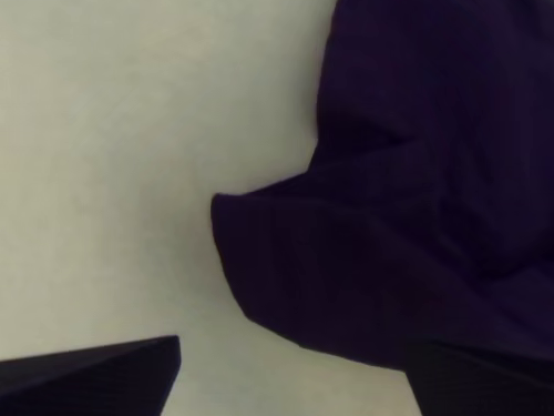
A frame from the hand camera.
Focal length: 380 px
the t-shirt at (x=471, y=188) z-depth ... 183 mm
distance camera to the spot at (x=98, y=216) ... 174 mm
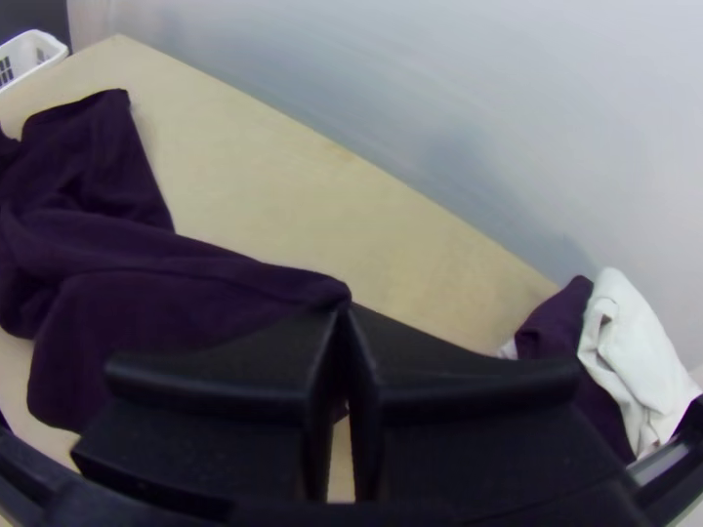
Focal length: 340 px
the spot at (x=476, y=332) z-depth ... 325 mm
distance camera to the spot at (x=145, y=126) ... 348 mm
